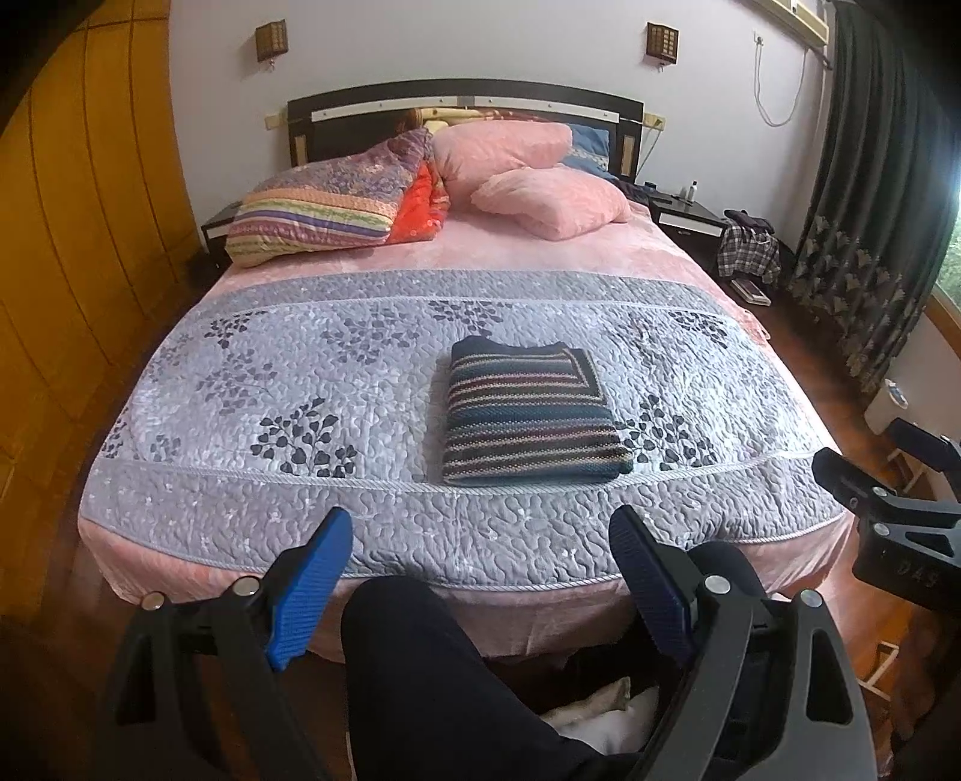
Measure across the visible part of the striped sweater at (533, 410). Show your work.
Physical size: about 24.7 cm
Edges: (448, 410), (609, 410)
Apparent size = 609 - 448 = 161 px
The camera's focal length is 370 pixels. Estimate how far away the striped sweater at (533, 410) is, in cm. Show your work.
Depth = focal length * physical size / apparent size = 370 * 24.7 / 161 = 56.8 cm
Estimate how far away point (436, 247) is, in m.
1.019
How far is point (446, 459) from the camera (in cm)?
51.0
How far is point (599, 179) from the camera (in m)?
1.168
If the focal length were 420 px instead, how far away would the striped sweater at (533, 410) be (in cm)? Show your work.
Depth = focal length * physical size / apparent size = 420 * 24.7 / 161 = 64.4 cm
